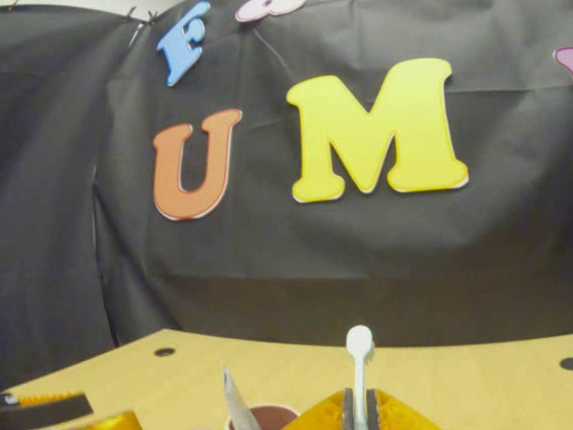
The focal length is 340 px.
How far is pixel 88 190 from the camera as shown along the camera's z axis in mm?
1083

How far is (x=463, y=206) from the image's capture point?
0.523m

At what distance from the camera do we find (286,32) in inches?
30.93

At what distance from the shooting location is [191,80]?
0.948m

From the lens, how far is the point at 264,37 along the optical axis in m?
0.822

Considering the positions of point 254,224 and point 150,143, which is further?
point 150,143

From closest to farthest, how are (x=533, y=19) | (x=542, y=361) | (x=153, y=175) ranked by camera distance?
(x=542, y=361)
(x=533, y=19)
(x=153, y=175)

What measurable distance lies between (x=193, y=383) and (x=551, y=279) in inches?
27.53

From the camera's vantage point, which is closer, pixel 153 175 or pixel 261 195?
pixel 261 195

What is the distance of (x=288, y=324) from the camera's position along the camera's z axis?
703 millimetres

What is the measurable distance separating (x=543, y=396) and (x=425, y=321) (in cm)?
29.8

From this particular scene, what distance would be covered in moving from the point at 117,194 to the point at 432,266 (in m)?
0.997

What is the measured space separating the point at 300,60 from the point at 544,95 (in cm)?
55.3

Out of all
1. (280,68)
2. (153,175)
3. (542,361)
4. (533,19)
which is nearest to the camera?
(542,361)

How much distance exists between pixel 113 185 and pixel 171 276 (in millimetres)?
464

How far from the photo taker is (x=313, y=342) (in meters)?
0.681

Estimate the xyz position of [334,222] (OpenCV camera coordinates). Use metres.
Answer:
(0.093, 0.017, 0.642)

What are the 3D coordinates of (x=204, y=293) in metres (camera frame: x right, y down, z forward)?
(-0.216, 0.218, 0.812)

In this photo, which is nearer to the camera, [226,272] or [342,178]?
[342,178]

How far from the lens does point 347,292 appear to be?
633mm

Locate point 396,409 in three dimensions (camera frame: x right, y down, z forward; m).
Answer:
(0.040, 0.088, 0.106)

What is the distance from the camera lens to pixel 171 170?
91.6cm

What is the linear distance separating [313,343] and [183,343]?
1.156ft
